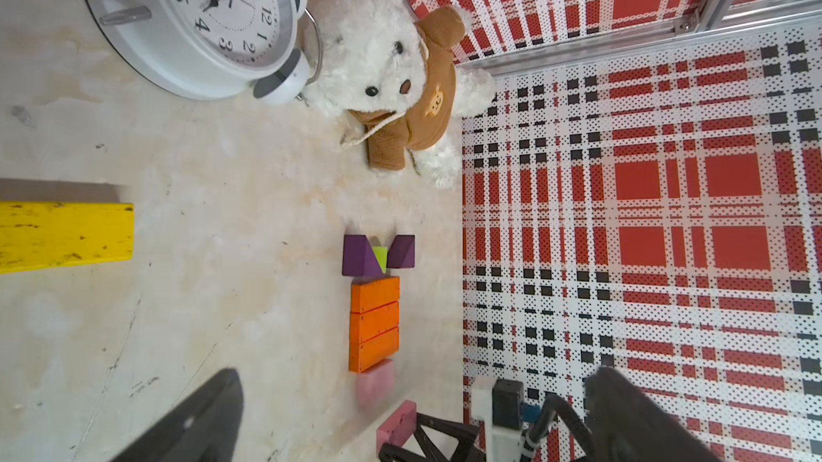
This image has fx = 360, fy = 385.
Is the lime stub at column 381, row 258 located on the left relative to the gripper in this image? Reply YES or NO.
YES.
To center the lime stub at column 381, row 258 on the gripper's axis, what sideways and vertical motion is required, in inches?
1.5 to the left; 6.9 down
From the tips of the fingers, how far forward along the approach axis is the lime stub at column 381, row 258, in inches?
11.1
